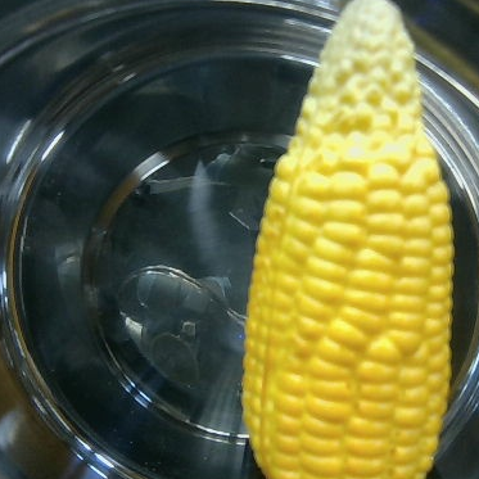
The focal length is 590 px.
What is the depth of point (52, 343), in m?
0.24
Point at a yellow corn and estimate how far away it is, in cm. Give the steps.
Location: (349, 324)
Endpoints: (253, 275), (451, 282)
Size in the image = √((451 − 253)² + (282 − 275)²) = 198 px
Actual size ≈ 4.2 cm
Distance from the camera = focal length × actual size ÷ size in the image = 590 × 4.2 ÷ 198 = 12.5 cm
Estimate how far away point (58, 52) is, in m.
0.17
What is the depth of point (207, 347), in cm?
25.1
